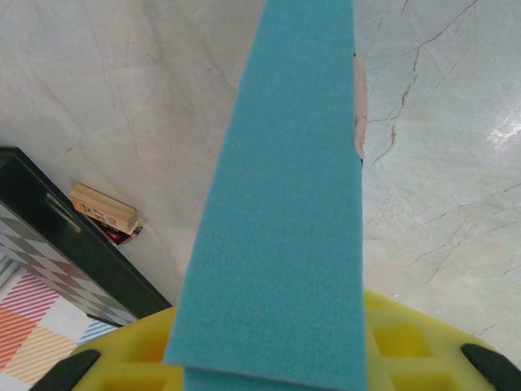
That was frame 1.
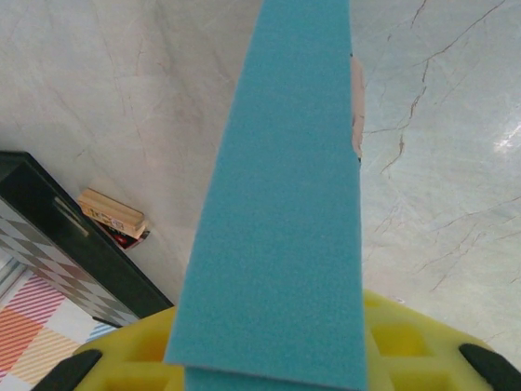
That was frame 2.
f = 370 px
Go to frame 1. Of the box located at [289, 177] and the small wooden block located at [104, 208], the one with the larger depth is the small wooden block.
